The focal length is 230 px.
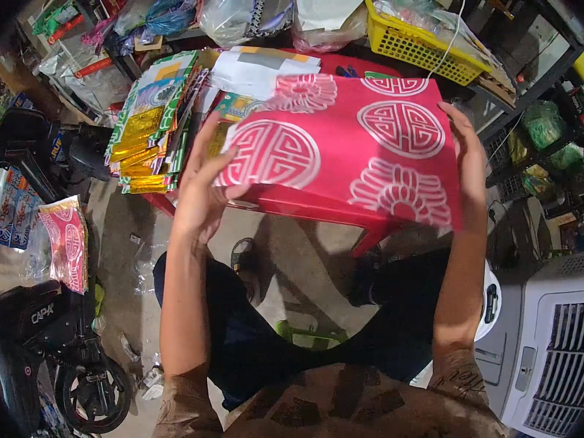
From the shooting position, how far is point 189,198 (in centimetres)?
24.2

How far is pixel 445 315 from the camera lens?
28.1 centimetres

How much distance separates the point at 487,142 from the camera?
848 mm

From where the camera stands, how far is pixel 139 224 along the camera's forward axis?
81.0cm

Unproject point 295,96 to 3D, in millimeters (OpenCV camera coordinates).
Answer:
(5, -203, 333)

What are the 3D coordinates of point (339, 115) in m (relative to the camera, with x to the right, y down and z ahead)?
(0.070, -0.155, 0.305)

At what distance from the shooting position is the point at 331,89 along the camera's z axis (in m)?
0.335

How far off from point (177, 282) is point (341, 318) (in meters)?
0.676

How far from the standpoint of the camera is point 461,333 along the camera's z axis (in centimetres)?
25.0

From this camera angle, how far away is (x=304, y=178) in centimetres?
22.7

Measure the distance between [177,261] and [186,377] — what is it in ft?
0.575

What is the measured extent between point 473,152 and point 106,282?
4.231 ft

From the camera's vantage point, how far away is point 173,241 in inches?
9.85

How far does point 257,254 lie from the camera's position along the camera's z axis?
31.52 inches

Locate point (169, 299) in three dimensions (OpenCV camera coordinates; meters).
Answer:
(-0.163, 0.106, 0.253)
